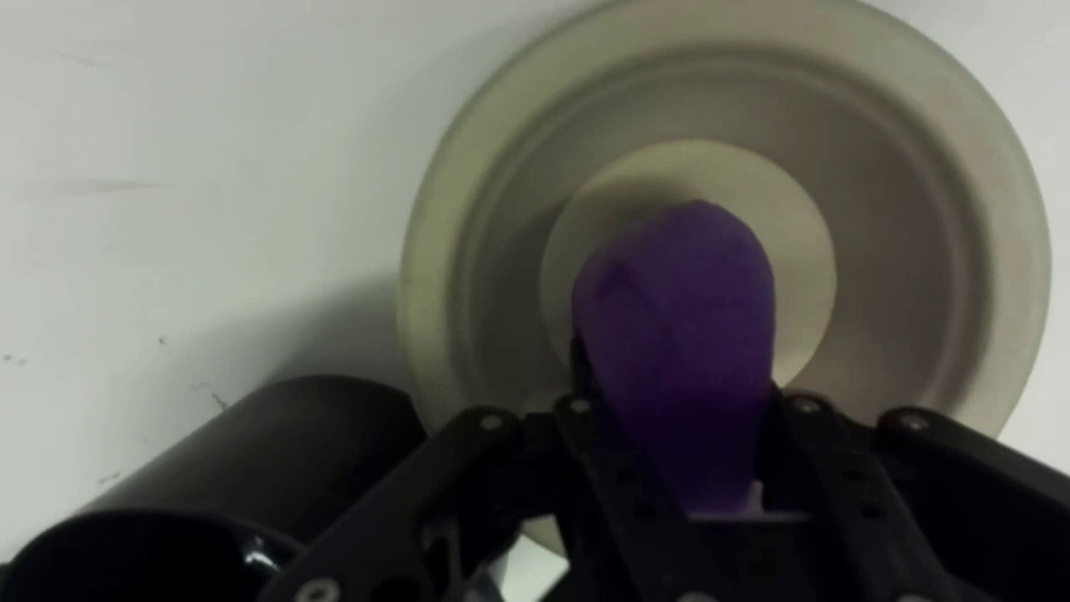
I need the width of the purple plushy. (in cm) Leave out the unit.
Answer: 4.0
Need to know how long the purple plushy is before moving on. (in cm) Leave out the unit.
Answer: 5.7
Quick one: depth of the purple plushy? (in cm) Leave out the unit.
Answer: 13.3
